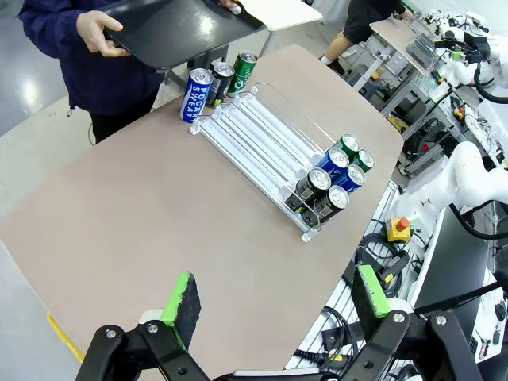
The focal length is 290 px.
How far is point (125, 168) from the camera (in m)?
0.557
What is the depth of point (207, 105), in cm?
71.6
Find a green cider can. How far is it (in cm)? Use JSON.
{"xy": [246, 61], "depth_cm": 65.9}
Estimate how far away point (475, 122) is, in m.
1.845
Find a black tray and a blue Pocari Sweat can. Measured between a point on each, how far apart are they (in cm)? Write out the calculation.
Black tray: pixel (164, 33), depth ≈ 52.2 cm
Blue Pocari Sweat can: pixel (334, 163), depth ≈ 59.0 cm
Offset across the image ≈ 45.1 cm
Depth offset = 59.0 - 52.2 = 6.8 cm
Straight-line distance = √(offset across the image² + depth offset²) = √(45.1² + 6.8²) = 45.6 cm
